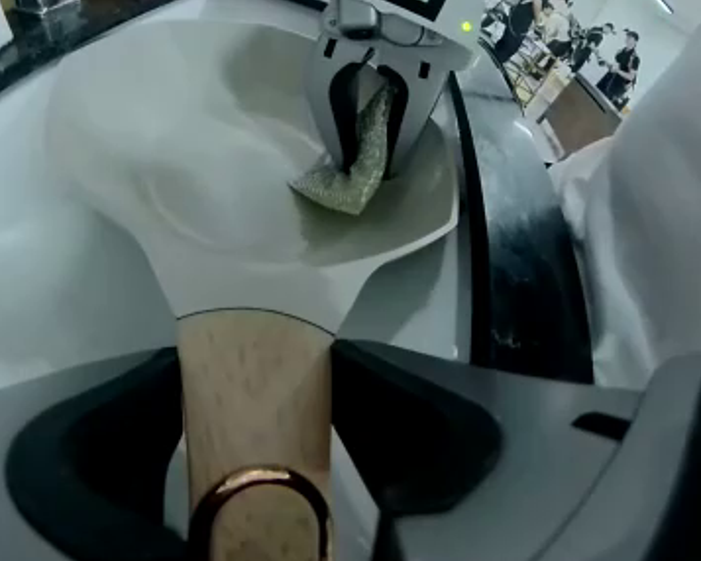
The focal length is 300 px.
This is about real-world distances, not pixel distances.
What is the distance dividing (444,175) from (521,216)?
5.8cm

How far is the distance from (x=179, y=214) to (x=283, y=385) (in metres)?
0.163

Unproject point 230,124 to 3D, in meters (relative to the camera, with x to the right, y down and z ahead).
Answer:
(-0.111, -0.151, 0.245)

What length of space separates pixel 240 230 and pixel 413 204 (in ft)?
0.419

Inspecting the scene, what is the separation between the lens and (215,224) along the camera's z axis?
19.8 centimetres

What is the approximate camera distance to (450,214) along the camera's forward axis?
7.05 inches

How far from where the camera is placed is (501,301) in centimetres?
15.4

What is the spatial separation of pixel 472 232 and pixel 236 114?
238 millimetres

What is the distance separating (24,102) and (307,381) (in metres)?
0.235

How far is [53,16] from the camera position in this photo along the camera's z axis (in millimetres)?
90

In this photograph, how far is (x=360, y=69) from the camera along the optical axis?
18.9cm

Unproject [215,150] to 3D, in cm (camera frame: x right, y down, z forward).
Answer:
(-11.8, -11.6, 22.9)

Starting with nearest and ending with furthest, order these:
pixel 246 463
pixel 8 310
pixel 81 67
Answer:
pixel 246 463 → pixel 8 310 → pixel 81 67

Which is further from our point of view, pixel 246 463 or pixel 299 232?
pixel 299 232

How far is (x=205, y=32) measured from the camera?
0.201 metres

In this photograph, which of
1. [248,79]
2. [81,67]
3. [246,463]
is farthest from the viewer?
[248,79]

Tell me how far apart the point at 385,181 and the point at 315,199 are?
0.061 m

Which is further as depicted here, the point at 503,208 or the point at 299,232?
the point at 299,232

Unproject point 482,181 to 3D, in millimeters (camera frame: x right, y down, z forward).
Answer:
(89, -60, 193)

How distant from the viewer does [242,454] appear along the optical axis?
7.3 cm

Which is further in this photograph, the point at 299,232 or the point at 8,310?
the point at 299,232

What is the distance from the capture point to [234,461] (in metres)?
0.071

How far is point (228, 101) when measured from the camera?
0.800 ft
